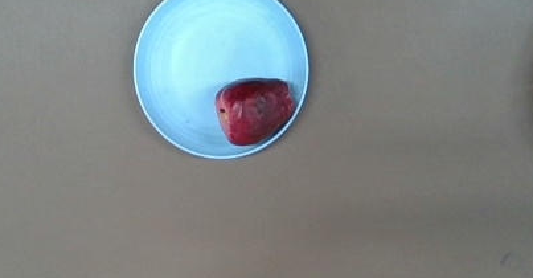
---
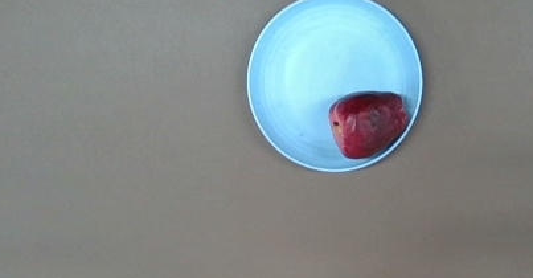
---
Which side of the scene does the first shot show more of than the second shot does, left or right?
Right.
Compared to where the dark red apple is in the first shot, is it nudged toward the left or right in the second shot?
Right.
